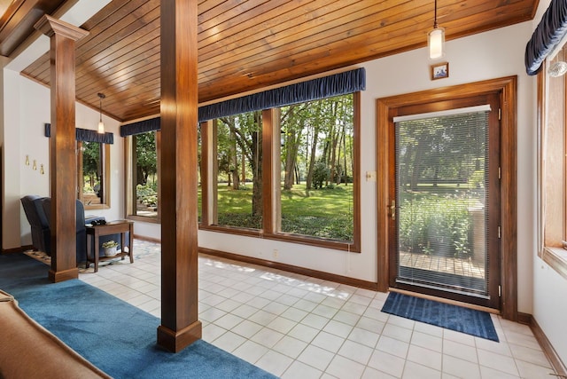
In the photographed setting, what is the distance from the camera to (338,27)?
108 inches

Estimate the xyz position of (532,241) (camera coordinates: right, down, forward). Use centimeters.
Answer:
(216, 45, 237)

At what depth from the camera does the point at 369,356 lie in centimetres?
197

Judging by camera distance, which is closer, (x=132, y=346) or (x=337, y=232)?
(x=132, y=346)

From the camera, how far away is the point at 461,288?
9.02ft

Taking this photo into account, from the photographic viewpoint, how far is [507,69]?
246cm

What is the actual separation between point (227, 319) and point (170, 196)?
1265mm

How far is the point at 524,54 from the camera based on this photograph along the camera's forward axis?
234 cm

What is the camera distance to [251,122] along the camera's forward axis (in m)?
4.43

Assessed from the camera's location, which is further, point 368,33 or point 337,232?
point 337,232

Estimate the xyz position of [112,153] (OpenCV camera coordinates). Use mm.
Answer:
(-3838, -797, 6137)

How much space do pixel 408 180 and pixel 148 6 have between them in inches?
131

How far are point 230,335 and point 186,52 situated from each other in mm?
2239

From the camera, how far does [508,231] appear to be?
247 cm

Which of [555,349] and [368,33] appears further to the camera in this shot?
[368,33]

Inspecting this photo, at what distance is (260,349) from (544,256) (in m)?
2.24

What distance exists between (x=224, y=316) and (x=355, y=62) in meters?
3.08

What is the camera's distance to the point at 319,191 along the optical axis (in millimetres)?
3818

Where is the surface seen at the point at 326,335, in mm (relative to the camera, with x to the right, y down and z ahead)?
(351, 1194, 2227)

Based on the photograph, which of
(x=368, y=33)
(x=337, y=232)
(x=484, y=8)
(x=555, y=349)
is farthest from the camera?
(x=337, y=232)

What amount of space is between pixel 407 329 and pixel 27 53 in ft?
19.6

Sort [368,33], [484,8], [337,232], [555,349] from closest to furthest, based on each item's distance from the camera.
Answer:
[555,349] < [484,8] < [368,33] < [337,232]

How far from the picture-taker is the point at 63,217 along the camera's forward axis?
3242 mm
